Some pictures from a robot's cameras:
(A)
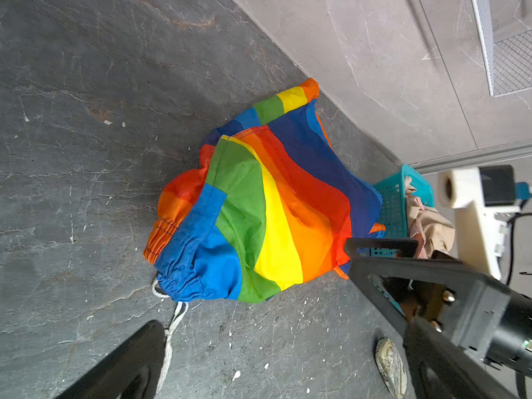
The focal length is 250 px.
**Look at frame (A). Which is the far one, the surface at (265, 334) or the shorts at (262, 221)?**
the surface at (265, 334)

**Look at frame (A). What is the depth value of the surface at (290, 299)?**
approx. 40.9 centimeters

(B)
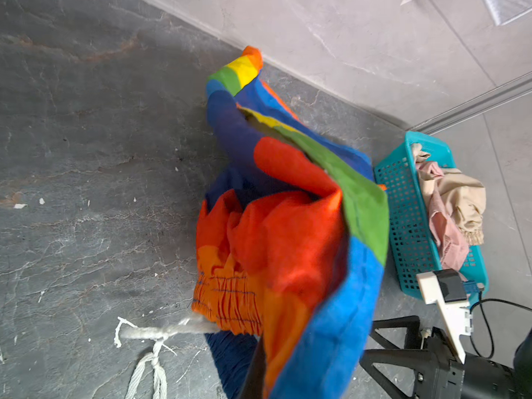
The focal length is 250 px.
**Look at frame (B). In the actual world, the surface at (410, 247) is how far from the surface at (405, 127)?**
approx. 43.7 centimeters

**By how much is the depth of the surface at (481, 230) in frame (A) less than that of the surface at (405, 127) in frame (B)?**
59.1 centimeters

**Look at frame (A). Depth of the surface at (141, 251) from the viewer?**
approx. 27.5 centimeters

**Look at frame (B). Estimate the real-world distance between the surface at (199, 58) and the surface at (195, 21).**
approx. 7.0 centimeters

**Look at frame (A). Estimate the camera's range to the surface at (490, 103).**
approx. 53.3 centimeters

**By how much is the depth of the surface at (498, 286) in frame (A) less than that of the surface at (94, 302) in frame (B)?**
10.4 centimeters

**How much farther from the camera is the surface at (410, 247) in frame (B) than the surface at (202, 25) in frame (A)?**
13.0 centimeters

